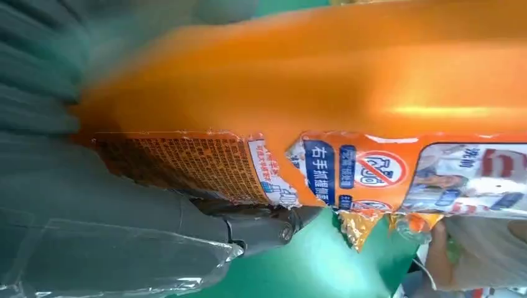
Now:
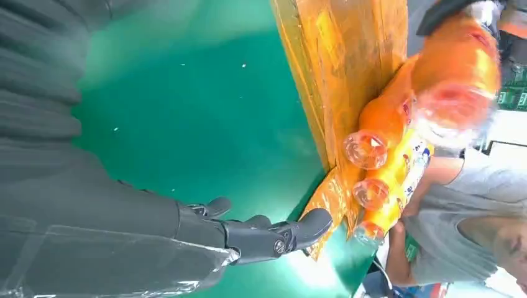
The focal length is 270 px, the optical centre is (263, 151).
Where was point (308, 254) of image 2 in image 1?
[351, 245]
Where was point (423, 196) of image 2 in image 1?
hidden
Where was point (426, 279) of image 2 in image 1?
[471, 284]
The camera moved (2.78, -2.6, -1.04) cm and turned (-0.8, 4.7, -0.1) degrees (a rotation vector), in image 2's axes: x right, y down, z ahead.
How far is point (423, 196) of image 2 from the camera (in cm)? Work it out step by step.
In image 1: hidden, so can't triangulate
Estimated depth ~ 79.4 cm
